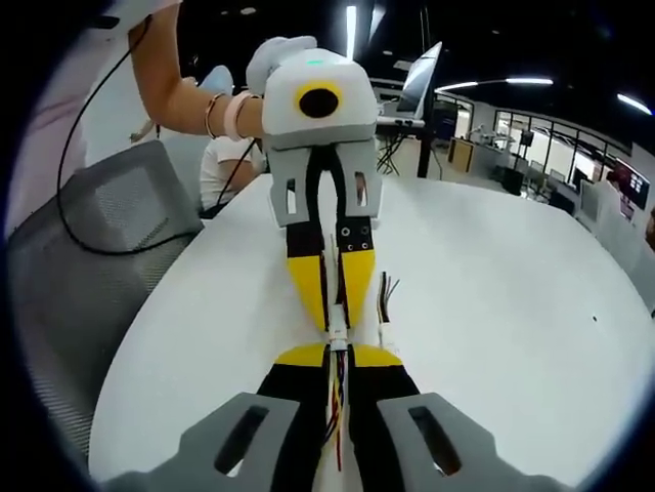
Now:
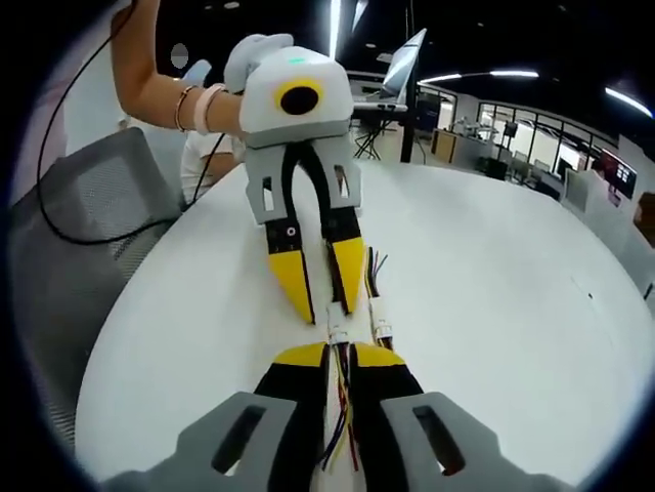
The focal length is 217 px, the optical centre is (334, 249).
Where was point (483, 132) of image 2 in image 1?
[500, 141]
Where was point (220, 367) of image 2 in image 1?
[244, 372]
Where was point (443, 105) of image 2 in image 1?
[460, 113]
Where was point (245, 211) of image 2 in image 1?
[266, 225]
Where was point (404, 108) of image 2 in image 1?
[421, 123]
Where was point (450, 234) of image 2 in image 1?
[462, 252]
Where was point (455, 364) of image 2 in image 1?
[456, 378]
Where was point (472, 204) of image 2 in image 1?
[485, 221]
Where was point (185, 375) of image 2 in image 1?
[211, 378]
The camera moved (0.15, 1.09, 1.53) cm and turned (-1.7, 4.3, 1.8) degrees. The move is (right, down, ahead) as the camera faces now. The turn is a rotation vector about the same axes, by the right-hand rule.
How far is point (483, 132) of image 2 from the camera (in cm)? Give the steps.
Same point in image 1: (500, 141)
Lens distortion: too large to triangulate
Depth: about 351.0 cm
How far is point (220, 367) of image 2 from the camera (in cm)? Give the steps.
Same point in image 1: (244, 372)
Lens distortion: too large to triangulate
Depth: about 10.6 cm
